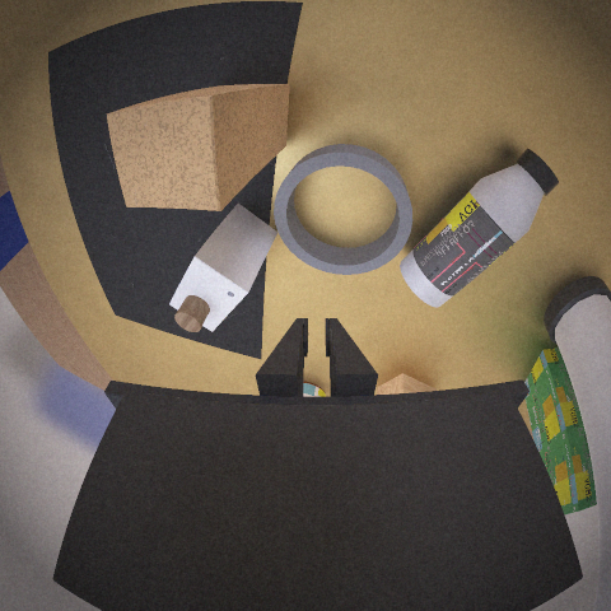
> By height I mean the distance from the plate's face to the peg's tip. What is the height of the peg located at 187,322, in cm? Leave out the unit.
1.7
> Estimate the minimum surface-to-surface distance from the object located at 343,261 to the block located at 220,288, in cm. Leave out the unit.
1.2
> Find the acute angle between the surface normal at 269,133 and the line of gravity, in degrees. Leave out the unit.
90
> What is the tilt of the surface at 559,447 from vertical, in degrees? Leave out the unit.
0
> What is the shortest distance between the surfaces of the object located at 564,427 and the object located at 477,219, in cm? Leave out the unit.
19.9
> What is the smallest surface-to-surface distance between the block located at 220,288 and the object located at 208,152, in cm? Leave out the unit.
4.9
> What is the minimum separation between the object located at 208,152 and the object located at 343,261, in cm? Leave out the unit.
1.4
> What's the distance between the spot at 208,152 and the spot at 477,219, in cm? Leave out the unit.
14.8
